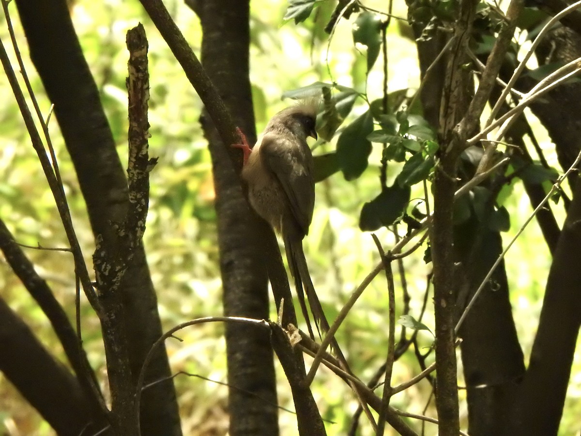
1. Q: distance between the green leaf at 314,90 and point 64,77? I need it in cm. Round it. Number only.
25
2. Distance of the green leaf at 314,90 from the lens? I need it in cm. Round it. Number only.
100
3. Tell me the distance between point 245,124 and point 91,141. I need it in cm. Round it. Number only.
19
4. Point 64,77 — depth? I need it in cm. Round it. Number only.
103
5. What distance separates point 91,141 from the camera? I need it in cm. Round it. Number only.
102
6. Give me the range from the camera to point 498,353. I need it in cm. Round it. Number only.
100
